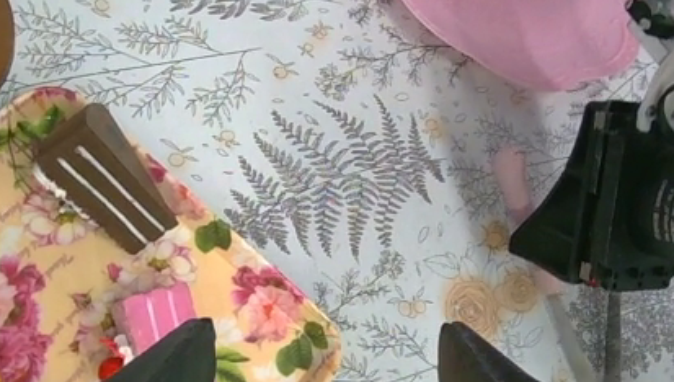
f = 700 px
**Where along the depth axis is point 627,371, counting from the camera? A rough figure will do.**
I'd estimate 47 centimetres.

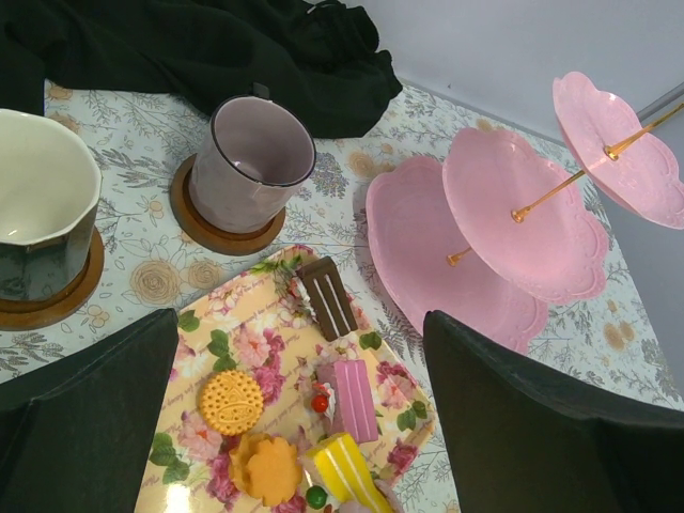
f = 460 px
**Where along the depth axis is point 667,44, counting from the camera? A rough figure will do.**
I'd estimate 72 centimetres.

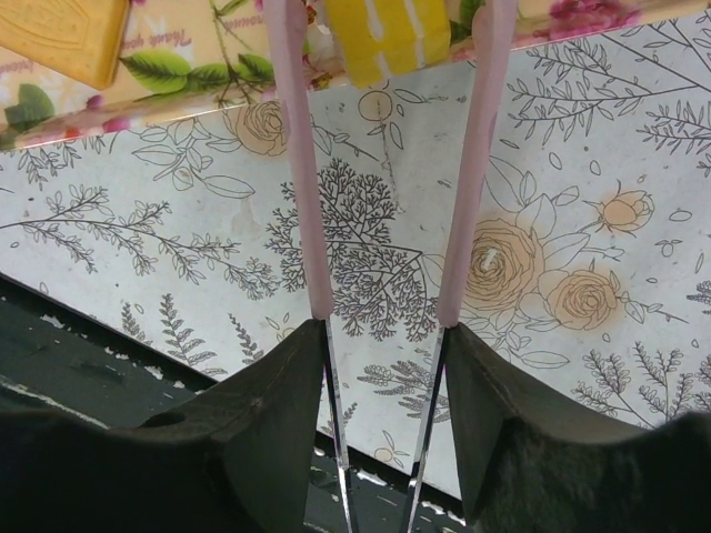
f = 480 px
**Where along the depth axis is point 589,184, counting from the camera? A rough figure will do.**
I'd estimate 18 centimetres.

